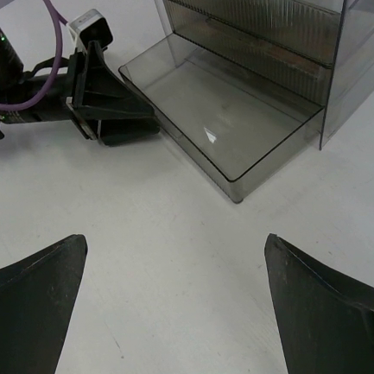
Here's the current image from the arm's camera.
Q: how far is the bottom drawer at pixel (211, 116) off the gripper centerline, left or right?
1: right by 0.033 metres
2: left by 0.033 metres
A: 1
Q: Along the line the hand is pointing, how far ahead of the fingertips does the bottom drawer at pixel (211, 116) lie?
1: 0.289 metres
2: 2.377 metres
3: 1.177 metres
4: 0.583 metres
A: 1
